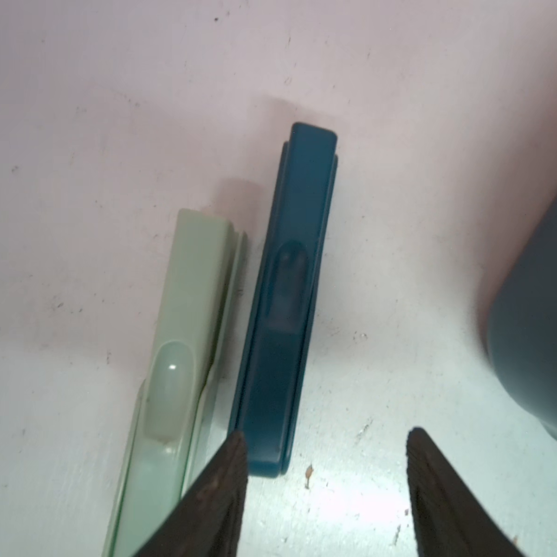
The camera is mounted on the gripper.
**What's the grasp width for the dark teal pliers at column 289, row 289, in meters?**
~0.026 meters.

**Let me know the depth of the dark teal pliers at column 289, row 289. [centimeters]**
~12.9 centimeters.

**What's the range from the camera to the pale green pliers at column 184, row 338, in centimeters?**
~11.8 centimeters.

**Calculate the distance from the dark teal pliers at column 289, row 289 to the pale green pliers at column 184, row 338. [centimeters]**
~4.4 centimeters.

